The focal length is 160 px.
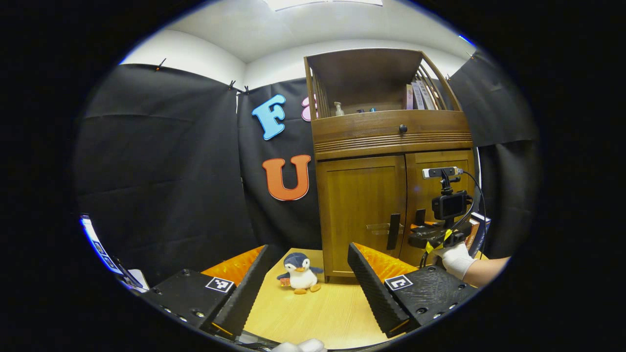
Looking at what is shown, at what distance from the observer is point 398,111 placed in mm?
382

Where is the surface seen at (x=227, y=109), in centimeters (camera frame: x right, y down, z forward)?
(-55.4, -52.2, 84.7)

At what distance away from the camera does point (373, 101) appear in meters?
0.70

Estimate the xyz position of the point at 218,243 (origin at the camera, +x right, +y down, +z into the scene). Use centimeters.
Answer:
(-52.4, 41.8, 70.7)

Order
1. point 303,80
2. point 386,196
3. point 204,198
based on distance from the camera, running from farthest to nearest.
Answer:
point 303,80
point 204,198
point 386,196

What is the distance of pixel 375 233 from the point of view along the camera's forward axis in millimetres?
449

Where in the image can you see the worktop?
[323,308]

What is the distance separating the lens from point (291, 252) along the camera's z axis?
86.0cm

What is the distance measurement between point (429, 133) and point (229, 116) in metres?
1.08

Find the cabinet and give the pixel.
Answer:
(391,142)

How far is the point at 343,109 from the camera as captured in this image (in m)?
0.76

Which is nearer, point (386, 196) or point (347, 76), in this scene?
point (386, 196)

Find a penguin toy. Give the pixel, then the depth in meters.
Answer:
(299, 273), 0.503 meters

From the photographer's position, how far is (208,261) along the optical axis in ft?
2.00

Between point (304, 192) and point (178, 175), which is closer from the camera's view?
point (178, 175)

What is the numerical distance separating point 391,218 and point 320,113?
494 millimetres

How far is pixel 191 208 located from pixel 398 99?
1.27 meters

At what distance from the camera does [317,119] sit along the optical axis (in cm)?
49.6

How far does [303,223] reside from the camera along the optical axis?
952mm

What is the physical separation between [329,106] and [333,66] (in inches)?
10.65
